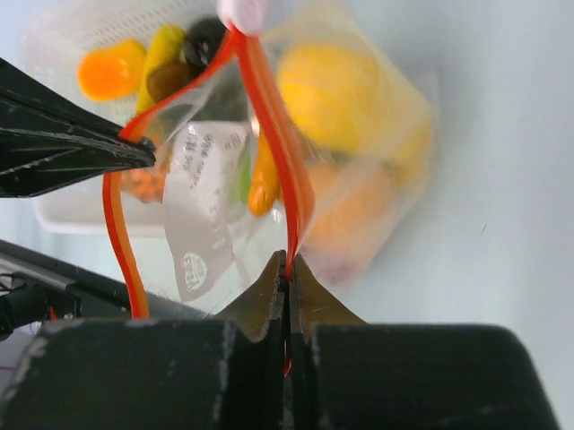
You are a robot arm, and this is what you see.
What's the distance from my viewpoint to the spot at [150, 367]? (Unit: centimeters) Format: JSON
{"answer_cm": 2.9}
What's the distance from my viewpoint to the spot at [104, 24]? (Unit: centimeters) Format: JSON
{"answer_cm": 40.8}
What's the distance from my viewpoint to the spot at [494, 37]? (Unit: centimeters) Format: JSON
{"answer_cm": 30.4}
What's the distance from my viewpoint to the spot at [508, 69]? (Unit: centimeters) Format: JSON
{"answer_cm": 30.2}
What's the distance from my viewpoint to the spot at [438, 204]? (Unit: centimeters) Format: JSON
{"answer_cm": 33.6}
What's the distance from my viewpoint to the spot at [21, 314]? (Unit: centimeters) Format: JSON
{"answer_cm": 58.0}
